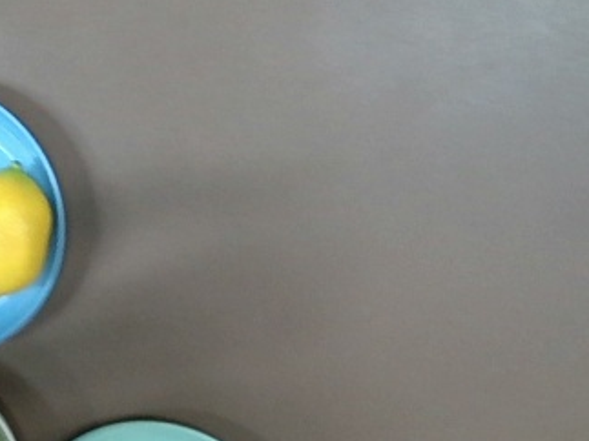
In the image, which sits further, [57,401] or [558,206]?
[57,401]

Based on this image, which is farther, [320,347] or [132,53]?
[320,347]

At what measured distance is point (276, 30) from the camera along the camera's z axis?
47.5 cm

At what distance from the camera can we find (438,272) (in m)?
0.501

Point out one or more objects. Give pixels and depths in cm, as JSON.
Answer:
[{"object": "lemon", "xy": [6, 232], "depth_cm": 44.2}]

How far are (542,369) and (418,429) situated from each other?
9.8cm

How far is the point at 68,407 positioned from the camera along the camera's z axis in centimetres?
52.5

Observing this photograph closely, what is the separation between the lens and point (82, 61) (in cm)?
48.2

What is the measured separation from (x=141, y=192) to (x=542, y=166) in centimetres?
27.7

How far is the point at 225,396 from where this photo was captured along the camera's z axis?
20.51 inches

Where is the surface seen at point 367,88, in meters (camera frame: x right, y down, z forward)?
(0.049, -0.090, 0.480)

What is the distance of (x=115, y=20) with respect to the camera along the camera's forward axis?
476 mm

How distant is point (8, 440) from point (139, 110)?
255 millimetres

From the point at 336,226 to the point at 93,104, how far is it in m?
0.190

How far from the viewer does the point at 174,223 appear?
0.500 meters

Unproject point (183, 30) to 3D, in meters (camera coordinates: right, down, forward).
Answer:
(-0.076, -0.130, 0.477)

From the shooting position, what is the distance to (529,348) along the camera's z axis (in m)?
0.508
